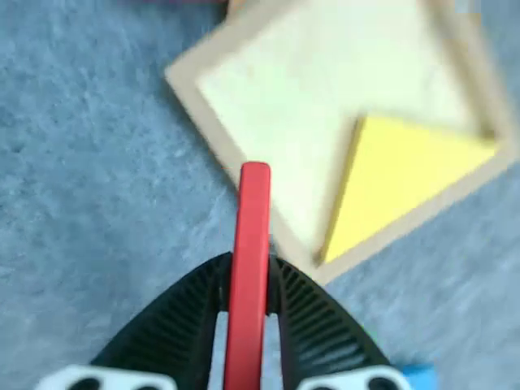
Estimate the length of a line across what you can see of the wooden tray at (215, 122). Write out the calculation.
Real size ≈ 12.9 cm
Opposite edges: (229, 176), (479, 15)
Size in pixels = √((479 − 229)² + (176 − 15)²) = 297 px
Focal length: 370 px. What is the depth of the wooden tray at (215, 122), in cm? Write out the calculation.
Depth = focal length × real size ÷ size in pixels = 370 × 12.9 ÷ 297 = 16.1 cm
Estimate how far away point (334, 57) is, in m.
0.16
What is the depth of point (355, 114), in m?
0.16
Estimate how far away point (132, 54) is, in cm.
15.2
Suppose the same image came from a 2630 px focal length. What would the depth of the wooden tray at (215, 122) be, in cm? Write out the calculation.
Depth = focal length × real size ÷ size in pixels = 2630 × 12.9 ÷ 297 = 114.2 cm
